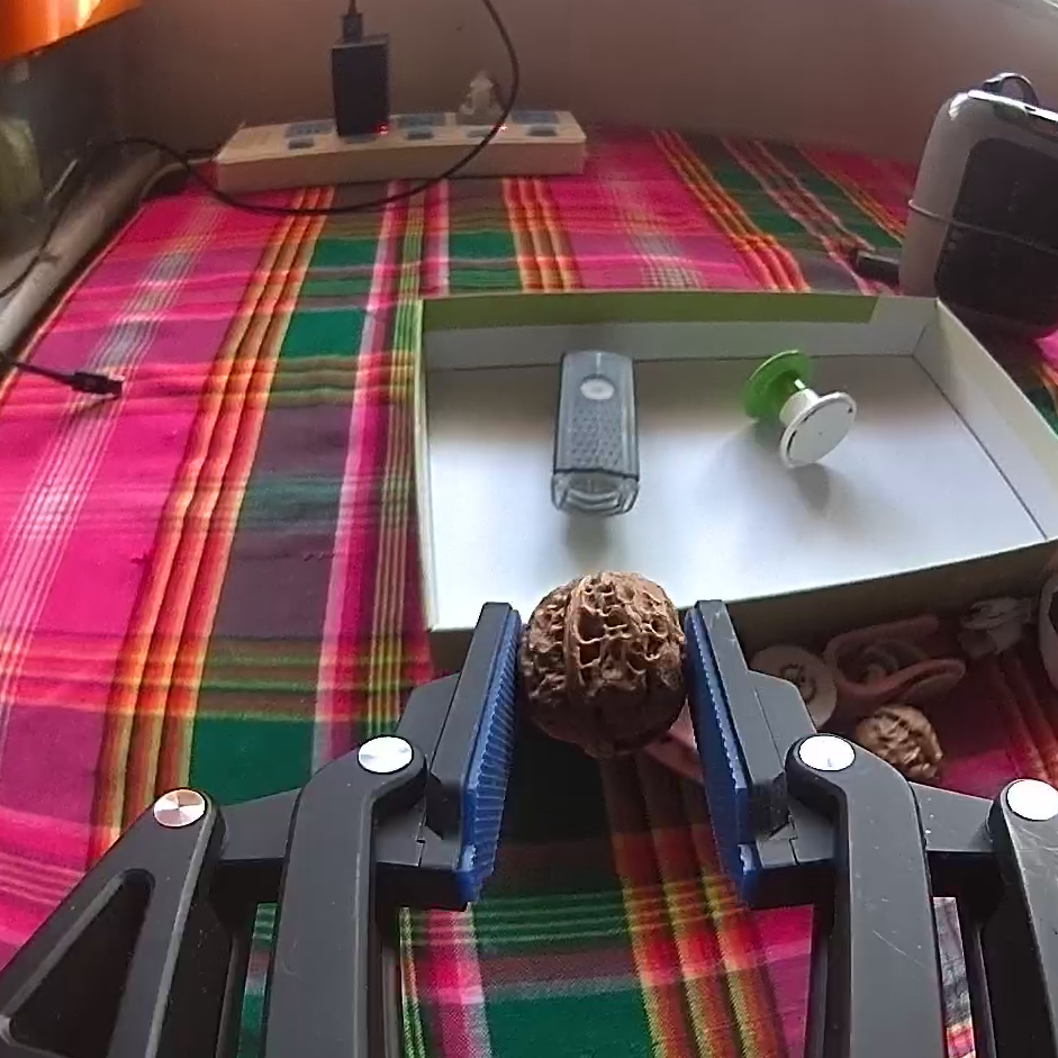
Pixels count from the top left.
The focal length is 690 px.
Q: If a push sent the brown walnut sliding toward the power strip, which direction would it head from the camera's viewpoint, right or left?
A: Left.
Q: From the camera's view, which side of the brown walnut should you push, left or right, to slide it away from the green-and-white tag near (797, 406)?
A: Right.
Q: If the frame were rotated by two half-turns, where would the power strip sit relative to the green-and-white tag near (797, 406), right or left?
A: Left.
